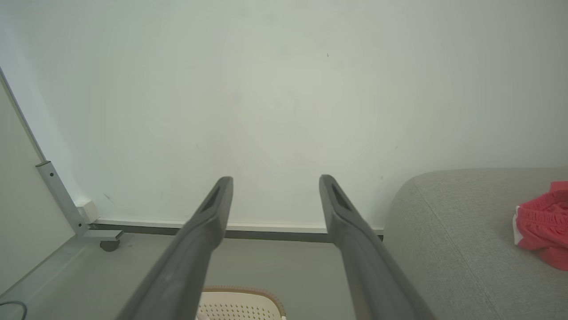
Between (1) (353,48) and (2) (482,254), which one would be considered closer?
(2) (482,254)

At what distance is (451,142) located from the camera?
532 millimetres

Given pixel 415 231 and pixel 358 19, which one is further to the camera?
pixel 358 19

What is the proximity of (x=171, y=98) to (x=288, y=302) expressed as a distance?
0.649 m

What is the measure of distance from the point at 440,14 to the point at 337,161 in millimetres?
382

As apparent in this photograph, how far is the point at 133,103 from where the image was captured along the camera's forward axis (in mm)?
633

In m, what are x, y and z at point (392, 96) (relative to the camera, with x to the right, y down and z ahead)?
(0.258, -0.192, 0.511)

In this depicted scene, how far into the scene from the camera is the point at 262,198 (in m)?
0.705

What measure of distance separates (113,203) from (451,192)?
1.062 meters

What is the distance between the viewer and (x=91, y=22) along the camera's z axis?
549mm

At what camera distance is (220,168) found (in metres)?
0.682

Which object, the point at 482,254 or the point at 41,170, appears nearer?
the point at 482,254

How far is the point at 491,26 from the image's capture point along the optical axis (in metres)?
0.416

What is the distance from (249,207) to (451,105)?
0.622m

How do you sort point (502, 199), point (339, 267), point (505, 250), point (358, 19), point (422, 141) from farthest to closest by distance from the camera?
point (339, 267)
point (422, 141)
point (358, 19)
point (502, 199)
point (505, 250)

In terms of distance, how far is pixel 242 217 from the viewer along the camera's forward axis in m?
0.756

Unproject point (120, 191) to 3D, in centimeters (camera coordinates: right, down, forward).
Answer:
(-60.9, 5.4, 79.4)

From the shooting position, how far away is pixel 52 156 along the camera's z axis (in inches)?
28.36

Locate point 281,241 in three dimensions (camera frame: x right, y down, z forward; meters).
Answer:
(-0.012, 0.229, 0.776)

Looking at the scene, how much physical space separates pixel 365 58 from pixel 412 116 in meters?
0.179

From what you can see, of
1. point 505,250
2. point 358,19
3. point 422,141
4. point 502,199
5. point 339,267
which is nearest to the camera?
point 505,250

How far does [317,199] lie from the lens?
674 mm

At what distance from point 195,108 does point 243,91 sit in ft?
0.494
